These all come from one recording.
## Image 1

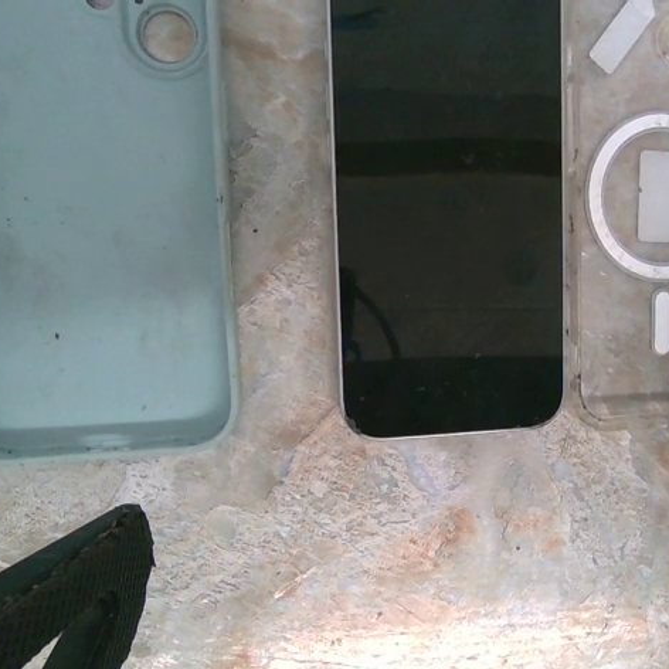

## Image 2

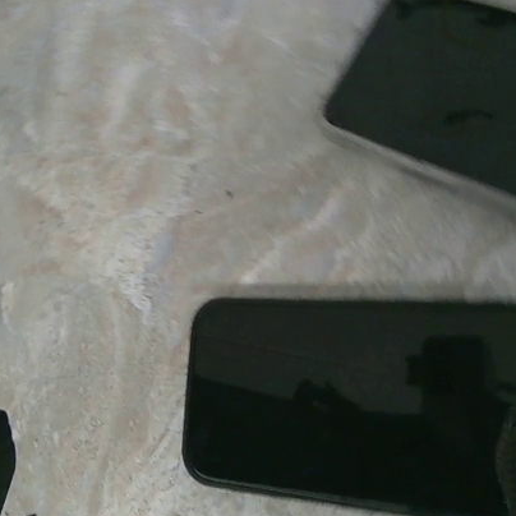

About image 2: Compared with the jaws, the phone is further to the right in the image.
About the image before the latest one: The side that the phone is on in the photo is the right.
